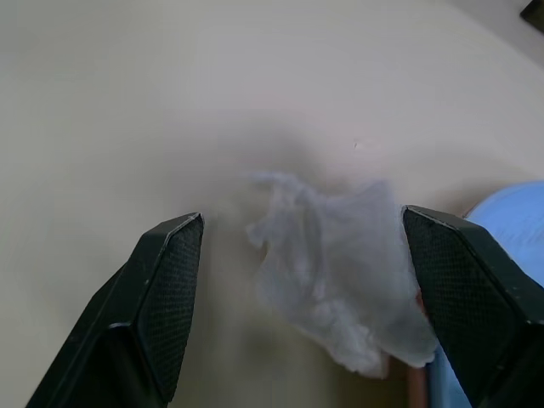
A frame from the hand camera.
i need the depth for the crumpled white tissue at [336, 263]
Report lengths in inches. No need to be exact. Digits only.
4

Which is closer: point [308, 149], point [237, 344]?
point [237, 344]

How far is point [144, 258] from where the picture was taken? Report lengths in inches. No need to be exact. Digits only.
3

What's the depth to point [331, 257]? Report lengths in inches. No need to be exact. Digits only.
4

